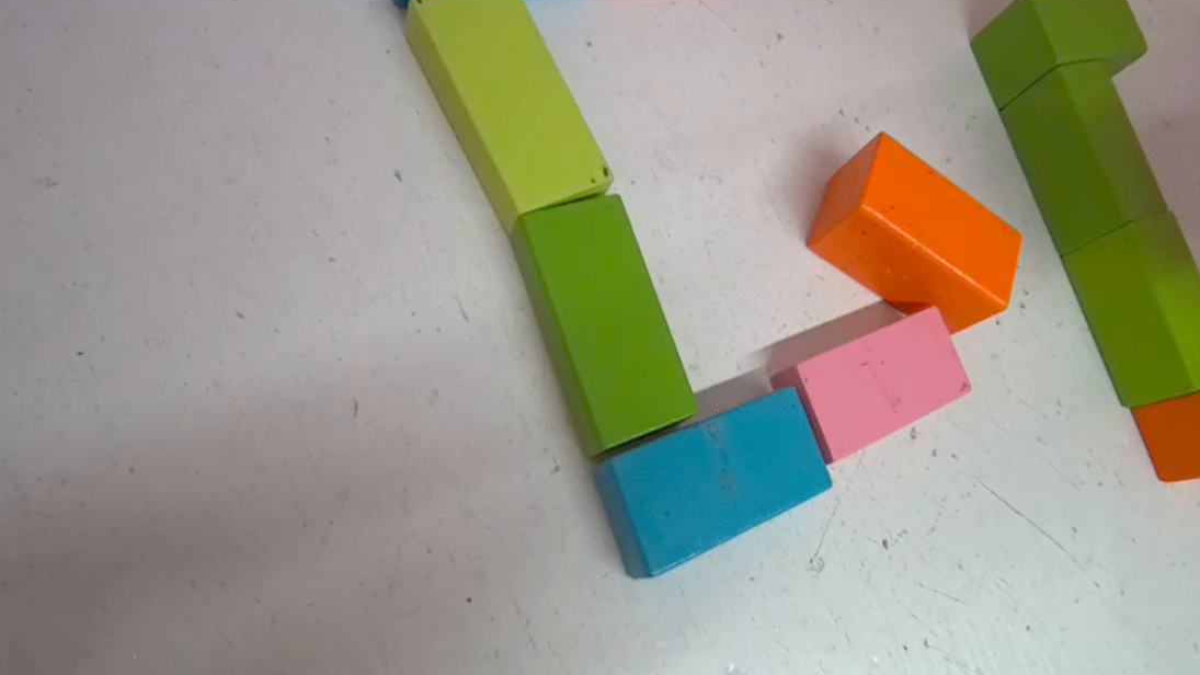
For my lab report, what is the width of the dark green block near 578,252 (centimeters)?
3.1 centimetres
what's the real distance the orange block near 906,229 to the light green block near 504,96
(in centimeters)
12.0 centimetres
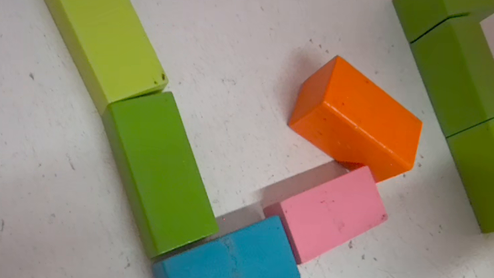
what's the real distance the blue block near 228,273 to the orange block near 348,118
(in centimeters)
9.2 centimetres
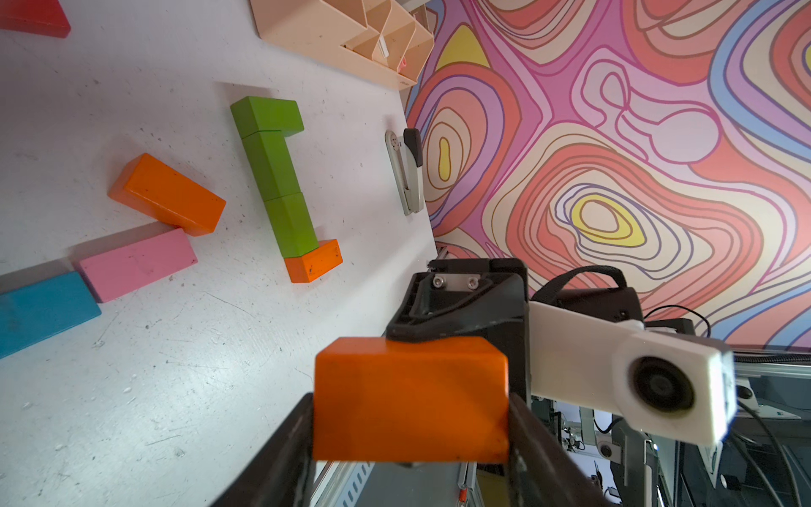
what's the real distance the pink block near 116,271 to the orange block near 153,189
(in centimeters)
5.6 centimetres
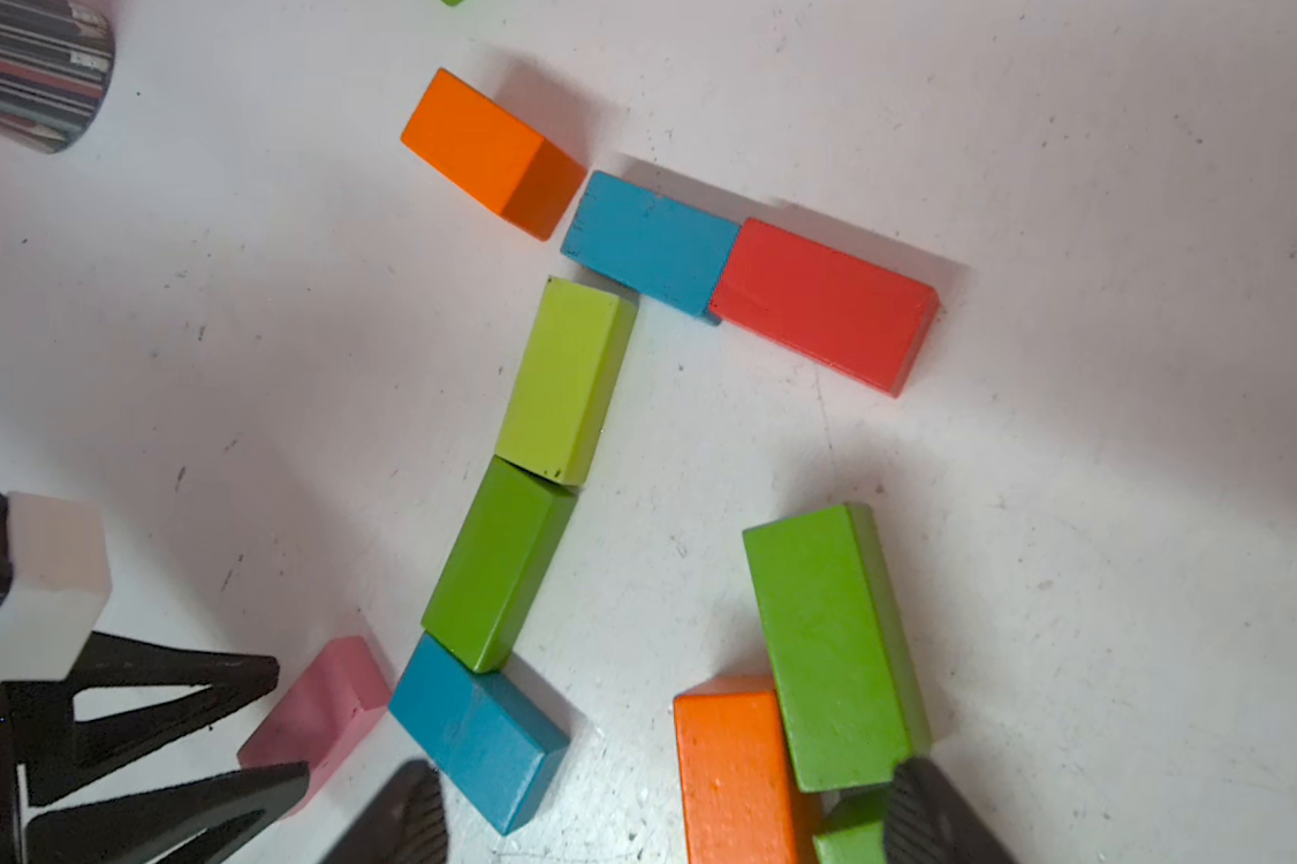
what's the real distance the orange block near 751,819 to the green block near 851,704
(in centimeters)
3.8 centimetres
